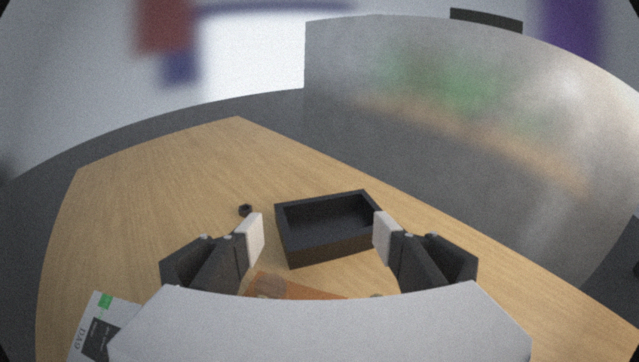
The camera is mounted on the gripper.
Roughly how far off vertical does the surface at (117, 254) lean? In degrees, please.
90

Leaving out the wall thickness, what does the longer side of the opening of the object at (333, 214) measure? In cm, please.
9

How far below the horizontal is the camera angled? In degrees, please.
31

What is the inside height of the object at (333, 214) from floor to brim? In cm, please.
2

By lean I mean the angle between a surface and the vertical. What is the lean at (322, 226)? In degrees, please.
90

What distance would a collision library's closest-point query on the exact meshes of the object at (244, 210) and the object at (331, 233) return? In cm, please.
3

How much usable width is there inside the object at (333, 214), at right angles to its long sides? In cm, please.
5

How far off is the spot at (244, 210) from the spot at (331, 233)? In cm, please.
11

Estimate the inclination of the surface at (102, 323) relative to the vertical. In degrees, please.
90

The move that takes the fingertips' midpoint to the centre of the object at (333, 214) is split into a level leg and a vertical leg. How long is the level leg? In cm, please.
6

